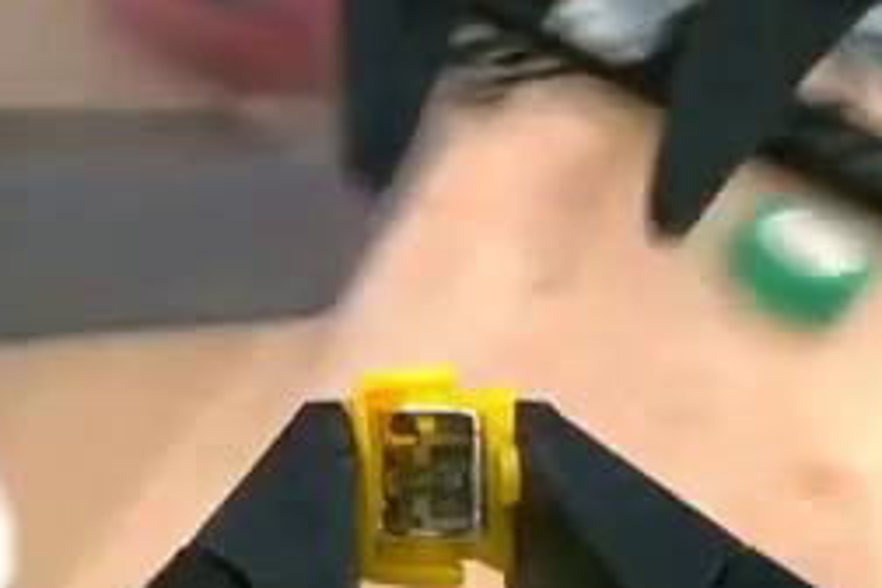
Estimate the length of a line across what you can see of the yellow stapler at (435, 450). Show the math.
Physical size ≈ 1.9 cm
Edges: (435, 369), (435, 586)
Size in the image = 586 - 369 = 217 px
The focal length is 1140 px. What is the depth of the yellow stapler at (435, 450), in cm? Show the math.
Distance from the camera = focal length × physical size / size in the image = 1140 × 1.9 / 217 = 10.0 cm
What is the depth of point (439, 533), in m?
0.096
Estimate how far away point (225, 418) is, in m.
0.377
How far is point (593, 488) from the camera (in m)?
0.085
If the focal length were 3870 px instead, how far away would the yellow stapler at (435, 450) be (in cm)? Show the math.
Distance from the camera = focal length × physical size / size in the image = 3870 × 1.9 / 217 = 33.9 cm
